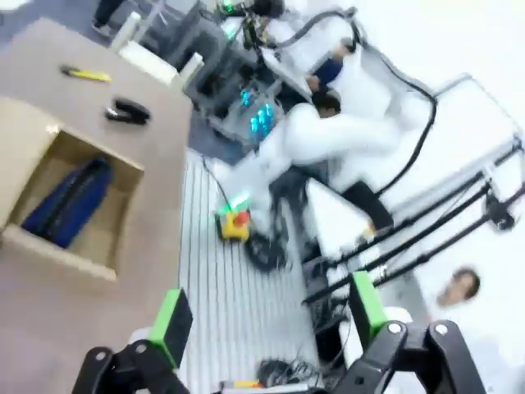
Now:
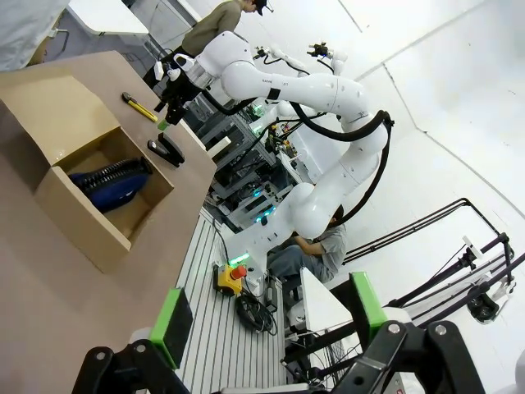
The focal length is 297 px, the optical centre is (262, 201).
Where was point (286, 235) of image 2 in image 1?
[283, 165]
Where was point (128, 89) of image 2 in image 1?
[68, 57]
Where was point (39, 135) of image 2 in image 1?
out of view
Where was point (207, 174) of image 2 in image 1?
[183, 118]
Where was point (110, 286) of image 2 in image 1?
[111, 311]
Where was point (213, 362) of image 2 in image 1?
[236, 319]
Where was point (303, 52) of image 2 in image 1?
out of view
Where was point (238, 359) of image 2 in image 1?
[259, 306]
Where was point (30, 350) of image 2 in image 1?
out of view
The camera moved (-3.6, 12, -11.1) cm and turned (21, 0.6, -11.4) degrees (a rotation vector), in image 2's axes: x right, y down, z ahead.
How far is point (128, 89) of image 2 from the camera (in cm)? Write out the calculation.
Same point in image 1: (68, 57)
Lens distortion: too large to triangulate
Estimated depth ≈ 82.8 cm
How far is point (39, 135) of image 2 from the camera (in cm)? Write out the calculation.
Same point in image 1: out of view, so can't triangulate
Estimated depth ≈ 35.9 cm
